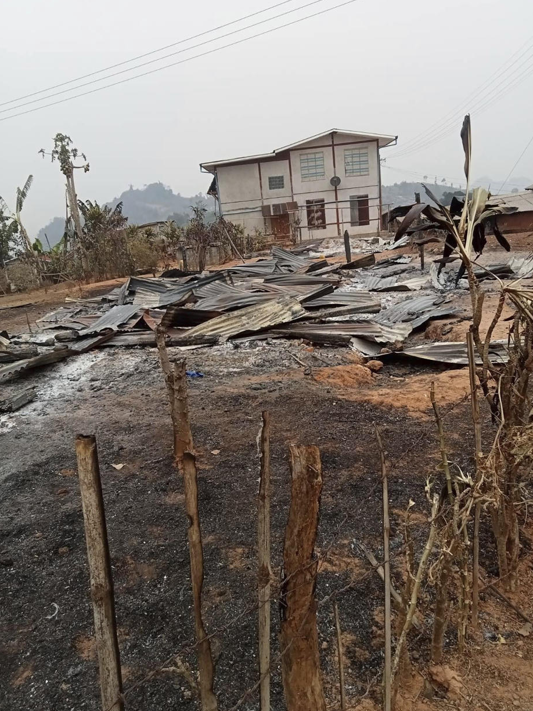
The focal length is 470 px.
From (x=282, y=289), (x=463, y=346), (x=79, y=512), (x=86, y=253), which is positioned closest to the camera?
(x=79, y=512)

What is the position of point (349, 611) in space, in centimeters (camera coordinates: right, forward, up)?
(37, 211, -115)

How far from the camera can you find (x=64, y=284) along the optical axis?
1756cm

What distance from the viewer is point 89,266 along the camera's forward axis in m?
17.3

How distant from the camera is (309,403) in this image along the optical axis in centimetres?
462

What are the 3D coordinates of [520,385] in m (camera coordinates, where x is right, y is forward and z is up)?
(1.06, 1.99, -0.12)

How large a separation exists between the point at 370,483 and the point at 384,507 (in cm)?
167

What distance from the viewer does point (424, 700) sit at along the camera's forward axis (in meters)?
1.70

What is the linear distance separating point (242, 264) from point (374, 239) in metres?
8.47

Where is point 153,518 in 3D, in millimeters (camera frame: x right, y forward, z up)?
(-712, 2974, -1024)

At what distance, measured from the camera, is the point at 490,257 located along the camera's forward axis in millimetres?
13189

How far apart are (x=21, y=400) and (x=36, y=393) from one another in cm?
36

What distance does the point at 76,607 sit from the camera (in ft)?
7.45

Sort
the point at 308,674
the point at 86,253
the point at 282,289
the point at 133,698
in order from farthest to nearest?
the point at 86,253
the point at 282,289
the point at 133,698
the point at 308,674

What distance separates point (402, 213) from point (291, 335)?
15.3 feet

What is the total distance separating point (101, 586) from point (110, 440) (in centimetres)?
317

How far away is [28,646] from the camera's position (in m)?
2.06

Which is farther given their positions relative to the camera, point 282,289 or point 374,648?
point 282,289

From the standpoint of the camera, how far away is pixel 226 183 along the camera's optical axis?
26.1 m

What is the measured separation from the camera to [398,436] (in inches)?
152

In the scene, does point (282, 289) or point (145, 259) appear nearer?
point (282, 289)

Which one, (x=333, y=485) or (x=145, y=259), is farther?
(x=145, y=259)

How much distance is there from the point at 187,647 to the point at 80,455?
0.59m
